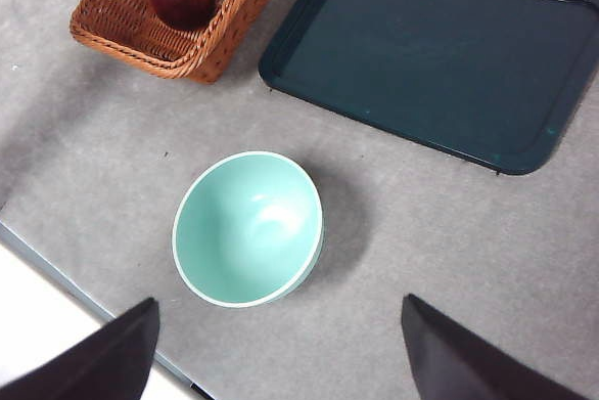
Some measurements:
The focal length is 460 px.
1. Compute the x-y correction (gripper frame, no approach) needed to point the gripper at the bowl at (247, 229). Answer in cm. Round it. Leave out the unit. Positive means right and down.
-3, +10
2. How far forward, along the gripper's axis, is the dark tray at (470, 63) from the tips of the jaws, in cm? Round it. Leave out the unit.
29
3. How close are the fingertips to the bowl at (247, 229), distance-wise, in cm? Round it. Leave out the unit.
28
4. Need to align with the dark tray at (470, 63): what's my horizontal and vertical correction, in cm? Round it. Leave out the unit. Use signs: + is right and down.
+15, -4
